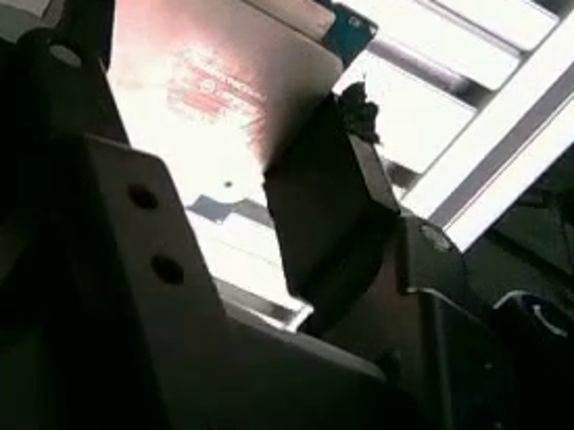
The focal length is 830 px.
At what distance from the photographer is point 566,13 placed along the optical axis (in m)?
0.276

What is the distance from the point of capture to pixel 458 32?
276mm

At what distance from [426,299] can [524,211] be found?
123.2 cm

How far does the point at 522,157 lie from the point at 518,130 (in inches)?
0.46

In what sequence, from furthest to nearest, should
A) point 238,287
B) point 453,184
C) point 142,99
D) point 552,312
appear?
1. point 238,287
2. point 453,184
3. point 142,99
4. point 552,312

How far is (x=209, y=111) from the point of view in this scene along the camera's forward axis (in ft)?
0.485

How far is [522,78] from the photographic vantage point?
0.289m

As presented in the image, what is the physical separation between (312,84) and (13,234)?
0.235 ft

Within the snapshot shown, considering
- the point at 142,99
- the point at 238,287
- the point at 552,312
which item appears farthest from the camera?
the point at 238,287

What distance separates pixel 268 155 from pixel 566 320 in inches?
2.34

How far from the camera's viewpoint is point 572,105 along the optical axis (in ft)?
0.973

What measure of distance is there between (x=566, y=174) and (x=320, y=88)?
1282 mm

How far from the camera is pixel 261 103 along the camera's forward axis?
148mm

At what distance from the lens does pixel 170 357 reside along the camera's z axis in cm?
6.9

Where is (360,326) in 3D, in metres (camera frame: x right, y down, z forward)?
(0.009, 0.014, 0.115)

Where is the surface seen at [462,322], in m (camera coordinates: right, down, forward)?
(0.020, 0.012, 0.104)

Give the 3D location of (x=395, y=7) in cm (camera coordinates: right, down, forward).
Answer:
(3.4, -6.6, 26.8)

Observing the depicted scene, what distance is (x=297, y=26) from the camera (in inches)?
5.56

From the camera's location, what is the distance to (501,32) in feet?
0.911

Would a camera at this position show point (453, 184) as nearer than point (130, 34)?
No

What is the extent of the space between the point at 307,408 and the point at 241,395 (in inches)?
0.54

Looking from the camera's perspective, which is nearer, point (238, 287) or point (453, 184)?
point (453, 184)
